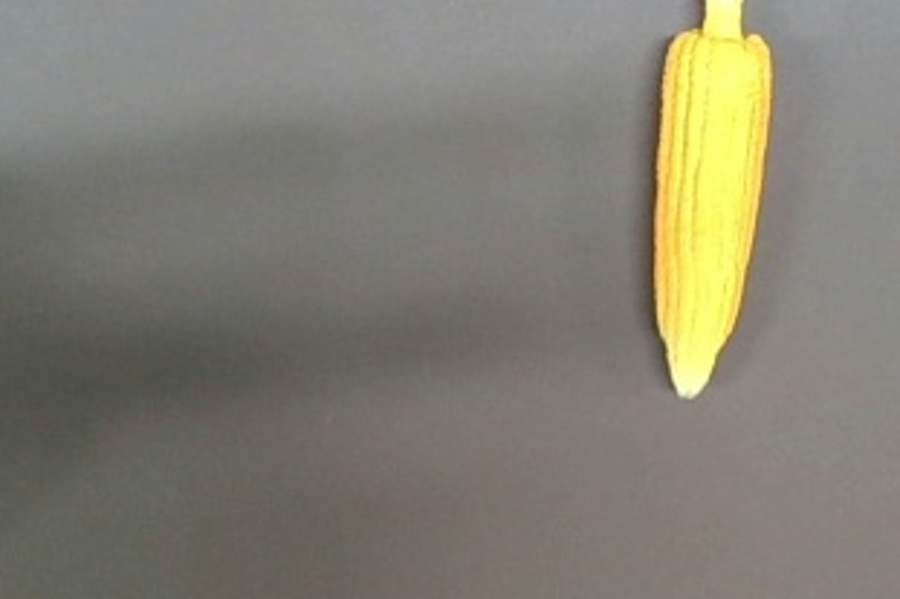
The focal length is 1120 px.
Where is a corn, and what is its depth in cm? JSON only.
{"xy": [713, 186], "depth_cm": 52.9}
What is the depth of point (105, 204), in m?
0.568
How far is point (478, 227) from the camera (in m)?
0.568
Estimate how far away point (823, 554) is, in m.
0.607
